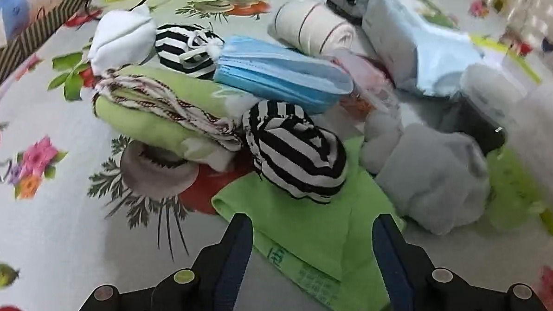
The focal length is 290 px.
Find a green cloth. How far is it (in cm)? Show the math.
Location: (311, 231)
Edge pixels: (275, 266), (393, 205)
Apparent size = √((393 − 275)² + (266 − 205)²) = 133 px
True size ≈ 6.7 cm
Distance = focal length × true size / apparent size = 290 × 6.7 / 133 = 14.6 cm
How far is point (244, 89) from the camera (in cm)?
17.3
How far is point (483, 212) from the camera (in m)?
0.15
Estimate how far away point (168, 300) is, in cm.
6.3
